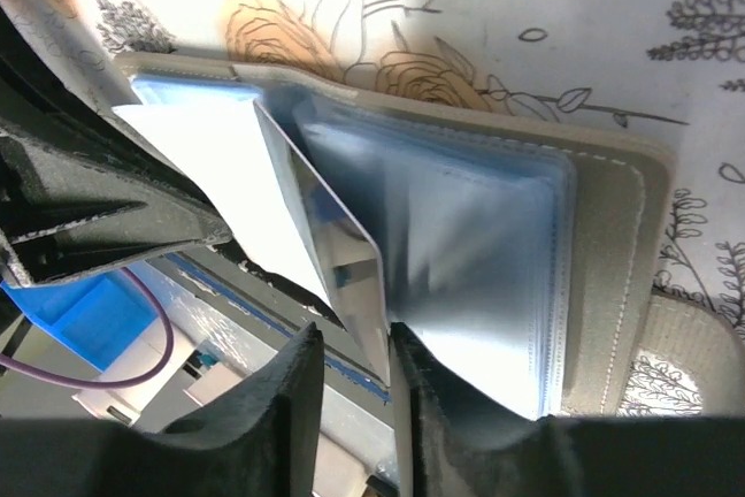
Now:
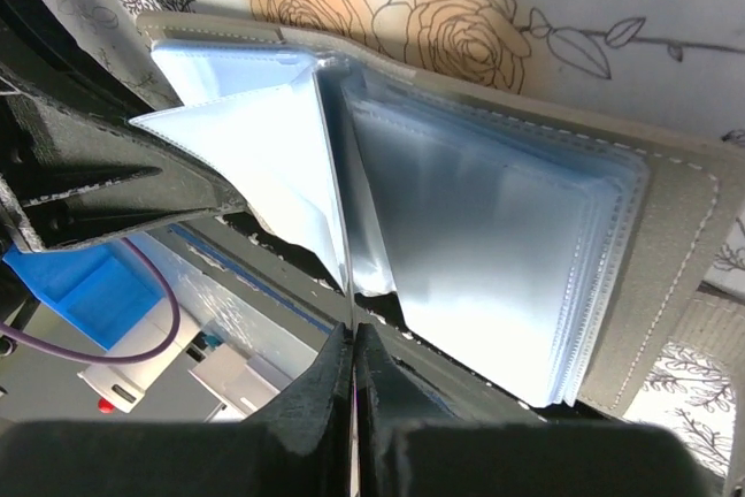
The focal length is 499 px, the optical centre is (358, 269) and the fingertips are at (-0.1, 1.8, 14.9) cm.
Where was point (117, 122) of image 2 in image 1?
[102, 159]
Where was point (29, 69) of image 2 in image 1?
[15, 112]
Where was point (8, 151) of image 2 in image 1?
out of view
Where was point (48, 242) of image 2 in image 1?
[37, 276]
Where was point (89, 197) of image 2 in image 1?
[76, 232]
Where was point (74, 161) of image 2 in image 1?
[61, 198]
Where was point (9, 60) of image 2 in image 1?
out of view
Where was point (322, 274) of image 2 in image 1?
[310, 300]
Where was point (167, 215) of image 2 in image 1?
[154, 248]
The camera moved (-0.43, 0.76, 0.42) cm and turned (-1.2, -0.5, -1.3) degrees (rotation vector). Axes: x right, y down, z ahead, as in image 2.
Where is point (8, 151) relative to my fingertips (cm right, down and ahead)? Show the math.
Match in image 1: out of view, so can't triangulate
Estimated depth ≈ 16.8 cm
Right of the camera ≈ -12.0 cm
Down from the camera ≈ -4.0 cm
From the fingertips = (right, down, depth) − fingertips = (-12.0, -4.0, 16.8) − (-0.1, 1.8, 14.9) = (-11.9, -5.8, 1.9) cm
Would closing now pinch that exact spot? no
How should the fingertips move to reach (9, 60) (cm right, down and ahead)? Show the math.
Match in image 1: out of view, so can't triangulate
Estimated depth ≈ 15.0 cm
Right of the camera ≈ -10.7 cm
Down from the camera ≈ -6.4 cm
From the fingertips = (right, down, depth) − fingertips = (-10.7, -6.4, 15.0) − (-0.1, 1.8, 14.9) = (-10.6, -8.2, 0.1) cm
Would closing now pinch that exact spot? no
